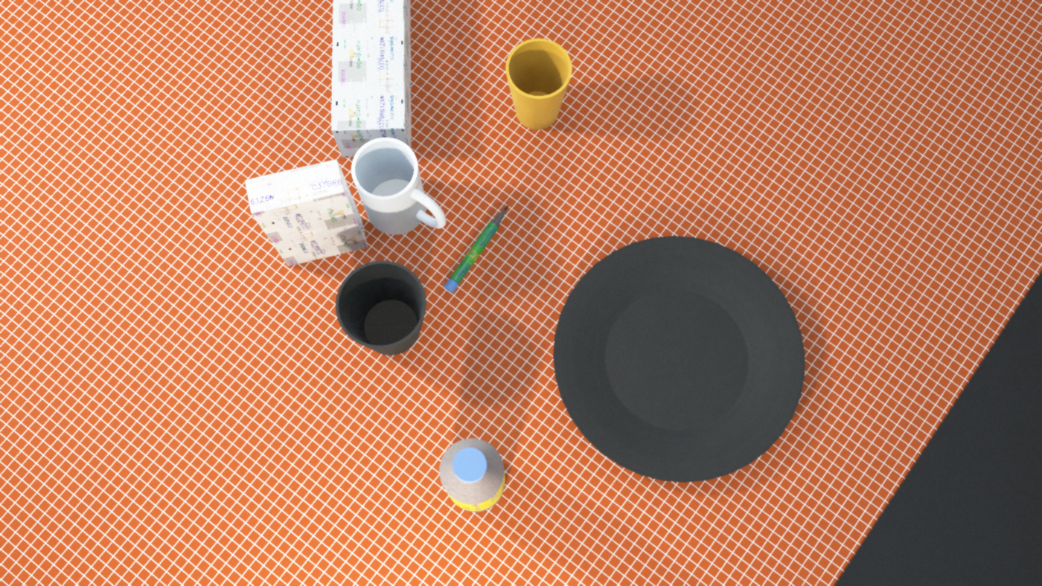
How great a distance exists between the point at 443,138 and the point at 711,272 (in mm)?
329

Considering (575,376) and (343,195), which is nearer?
(343,195)

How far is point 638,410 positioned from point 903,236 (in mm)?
349

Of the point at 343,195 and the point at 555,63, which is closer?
the point at 343,195

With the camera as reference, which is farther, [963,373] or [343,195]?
[963,373]

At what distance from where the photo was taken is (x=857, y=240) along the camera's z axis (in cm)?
120.2

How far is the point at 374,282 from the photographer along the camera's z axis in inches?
44.58

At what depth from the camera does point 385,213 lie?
1134 millimetres

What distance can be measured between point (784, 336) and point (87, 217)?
75.7 cm

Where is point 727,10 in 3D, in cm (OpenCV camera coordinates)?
(23.7, -32.4, 127.5)

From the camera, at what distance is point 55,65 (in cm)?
125.4

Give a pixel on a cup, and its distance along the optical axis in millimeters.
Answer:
(382, 306), 1176 millimeters

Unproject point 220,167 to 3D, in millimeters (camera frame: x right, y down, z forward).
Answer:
(-330, -138, 1222)

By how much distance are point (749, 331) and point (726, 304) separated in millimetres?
37

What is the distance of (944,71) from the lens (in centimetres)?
125.5

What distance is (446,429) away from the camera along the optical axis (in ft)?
3.760

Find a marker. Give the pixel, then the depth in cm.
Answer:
[474,252], 118.4 cm

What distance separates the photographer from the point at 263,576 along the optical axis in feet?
3.630

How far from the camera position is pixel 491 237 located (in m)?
1.194
